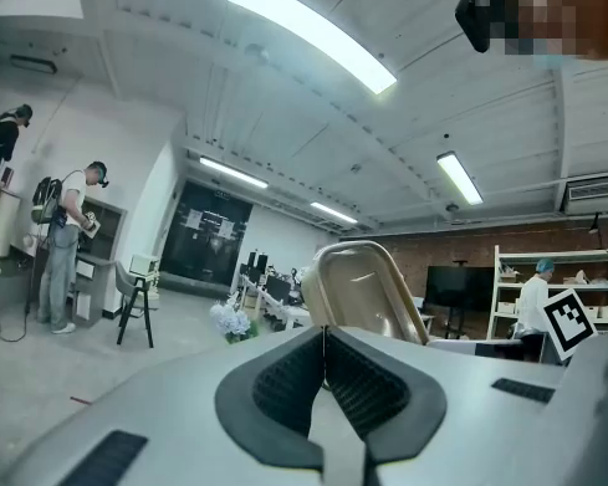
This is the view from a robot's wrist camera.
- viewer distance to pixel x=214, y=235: 5.15 meters.
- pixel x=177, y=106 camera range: 2.21 meters.
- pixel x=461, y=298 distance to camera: 2.85 meters.
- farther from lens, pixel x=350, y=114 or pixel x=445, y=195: Pixel x=445, y=195.
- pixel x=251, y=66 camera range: 1.36 meters.
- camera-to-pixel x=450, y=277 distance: 3.13 meters.
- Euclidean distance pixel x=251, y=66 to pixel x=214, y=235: 4.53 meters.
